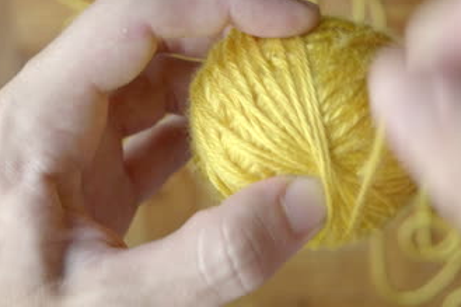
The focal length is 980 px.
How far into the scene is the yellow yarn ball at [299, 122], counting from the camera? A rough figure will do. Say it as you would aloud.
Two hundred thirty-seven millimetres
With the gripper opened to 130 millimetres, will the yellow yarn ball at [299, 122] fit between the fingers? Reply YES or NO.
YES
